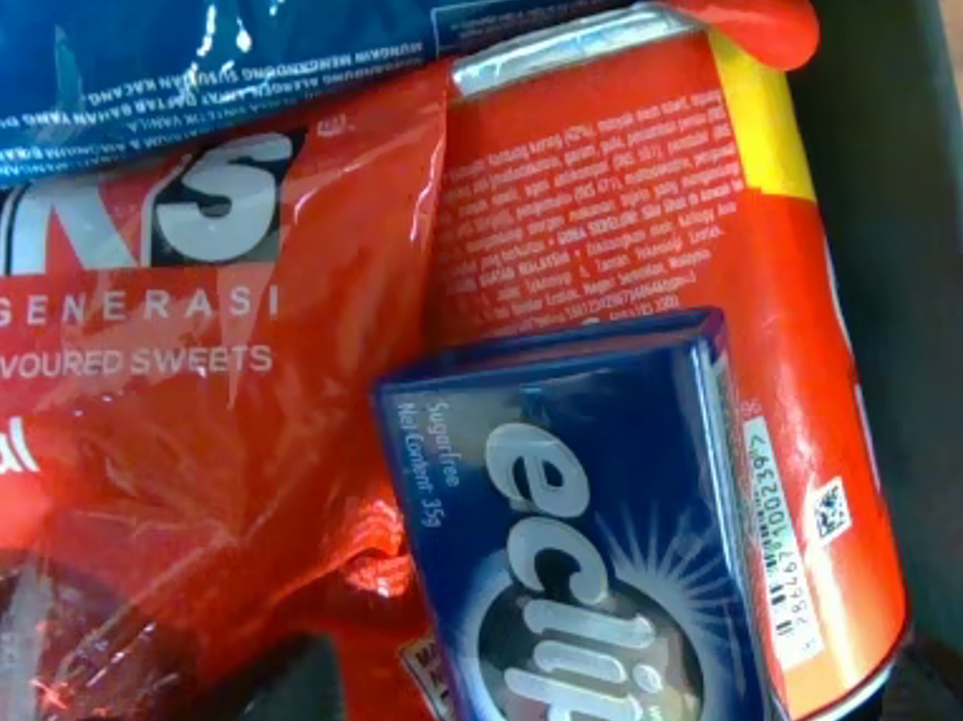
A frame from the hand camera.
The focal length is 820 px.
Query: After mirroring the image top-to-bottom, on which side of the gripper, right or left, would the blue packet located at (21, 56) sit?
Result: left
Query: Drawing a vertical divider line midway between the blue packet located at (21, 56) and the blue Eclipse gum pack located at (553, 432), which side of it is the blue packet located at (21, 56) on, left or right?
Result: left
